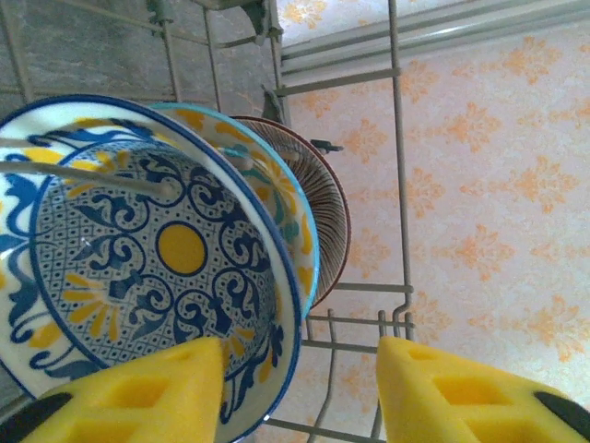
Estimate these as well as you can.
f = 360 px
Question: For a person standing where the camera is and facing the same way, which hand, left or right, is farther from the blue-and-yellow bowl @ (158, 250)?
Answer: right

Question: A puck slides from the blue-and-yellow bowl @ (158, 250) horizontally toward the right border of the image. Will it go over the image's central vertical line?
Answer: yes

